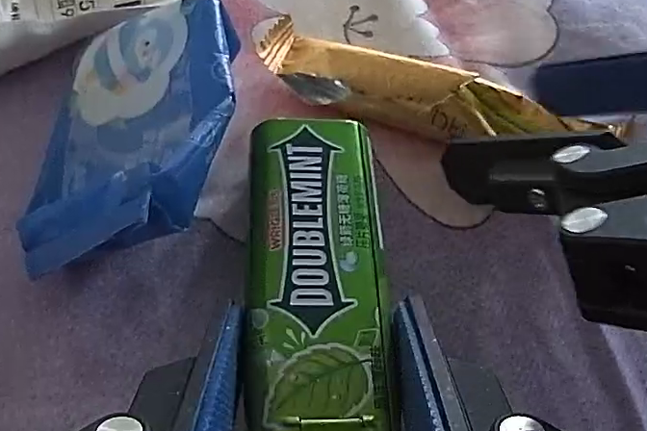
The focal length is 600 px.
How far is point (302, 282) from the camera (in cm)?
11.5
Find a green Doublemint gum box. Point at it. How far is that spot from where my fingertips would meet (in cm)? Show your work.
Where the fingertips would meet: pixel (309, 336), depth ≈ 13.1 cm
Green Doublemint gum box: pixel (317, 279), depth ≈ 11.5 cm
Forward = object depth - fingertip depth = 11.5 - 13.1 = -1.6 cm
Right of the fingertips ≈ 0.2 cm
Down from the fingertips ≈ -1.6 cm
Distance = sqrt(forward^2 + right^2 + down^2) = sqrt((-1.6)^2 + 0.2^2 + (-1.6)^2) = 2.3 cm
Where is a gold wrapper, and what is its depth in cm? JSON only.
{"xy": [403, 91], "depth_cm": 16.2}
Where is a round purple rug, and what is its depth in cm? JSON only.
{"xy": [596, 0], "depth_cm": 20.7}
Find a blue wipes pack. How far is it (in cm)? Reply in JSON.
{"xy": [134, 135], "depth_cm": 13.8}
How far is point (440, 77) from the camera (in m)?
0.162
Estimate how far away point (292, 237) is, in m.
0.121
